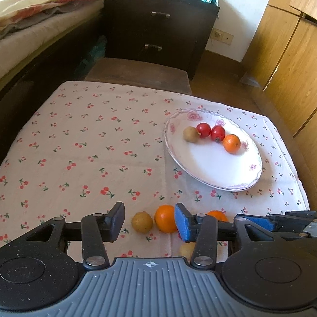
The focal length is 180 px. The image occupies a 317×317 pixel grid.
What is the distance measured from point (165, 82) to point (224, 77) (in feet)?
3.29

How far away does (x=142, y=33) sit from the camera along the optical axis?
794mm

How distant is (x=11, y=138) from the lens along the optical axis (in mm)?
248

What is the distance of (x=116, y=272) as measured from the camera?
0.05 metres

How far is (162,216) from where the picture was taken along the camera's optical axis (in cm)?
20.6

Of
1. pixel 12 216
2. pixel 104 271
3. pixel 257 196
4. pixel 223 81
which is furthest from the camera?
pixel 223 81

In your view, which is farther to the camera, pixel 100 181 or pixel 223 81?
pixel 223 81

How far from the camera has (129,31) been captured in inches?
30.62

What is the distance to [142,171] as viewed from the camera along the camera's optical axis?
270 mm

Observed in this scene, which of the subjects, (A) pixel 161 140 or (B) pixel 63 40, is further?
(B) pixel 63 40

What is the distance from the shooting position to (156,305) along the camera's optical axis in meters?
0.04

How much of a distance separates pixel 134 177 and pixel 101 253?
0.650 feet

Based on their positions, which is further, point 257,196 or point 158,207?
point 257,196

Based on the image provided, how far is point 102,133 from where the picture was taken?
302 millimetres

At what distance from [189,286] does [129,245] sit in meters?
0.17

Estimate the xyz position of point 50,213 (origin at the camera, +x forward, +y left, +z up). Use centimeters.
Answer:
(19.3, 13.6, -6.8)

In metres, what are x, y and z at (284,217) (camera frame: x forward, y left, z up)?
(0.153, -0.135, -0.061)

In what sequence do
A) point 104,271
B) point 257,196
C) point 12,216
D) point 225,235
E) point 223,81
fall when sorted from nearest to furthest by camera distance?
point 104,271, point 225,235, point 12,216, point 257,196, point 223,81

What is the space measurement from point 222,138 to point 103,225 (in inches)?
11.25

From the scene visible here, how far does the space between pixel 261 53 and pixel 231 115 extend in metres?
0.99

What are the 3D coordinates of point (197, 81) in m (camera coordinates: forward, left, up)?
(1.037, -0.240, 0.469)

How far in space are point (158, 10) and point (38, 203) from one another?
951 mm

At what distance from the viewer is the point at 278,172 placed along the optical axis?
0.34m
